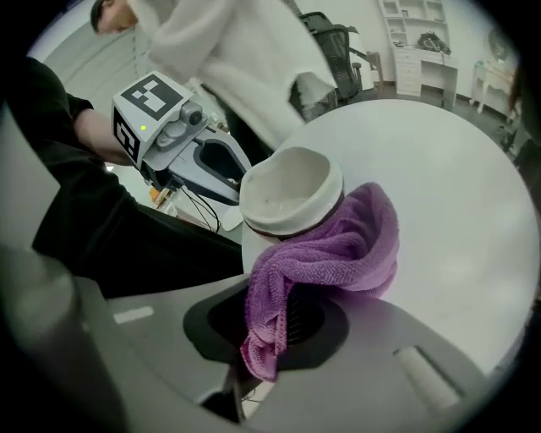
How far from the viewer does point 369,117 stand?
0.598 ft

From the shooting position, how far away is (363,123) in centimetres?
18.5

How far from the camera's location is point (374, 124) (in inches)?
6.74
